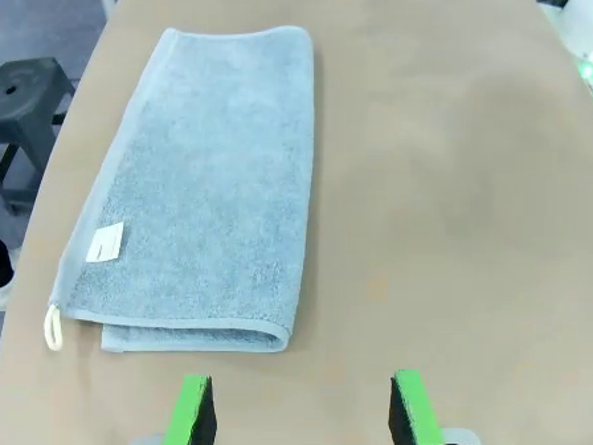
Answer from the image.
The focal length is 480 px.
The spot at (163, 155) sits 42.1 centimeters from the camera.
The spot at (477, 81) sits 49.2 centimeters from the camera.
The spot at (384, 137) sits 43.8 centimeters from the camera.
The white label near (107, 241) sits 37.2 centimeters from the camera.
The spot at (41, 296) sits 34.6 centimeters from the camera.
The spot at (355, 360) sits 32.3 centimeters from the camera.
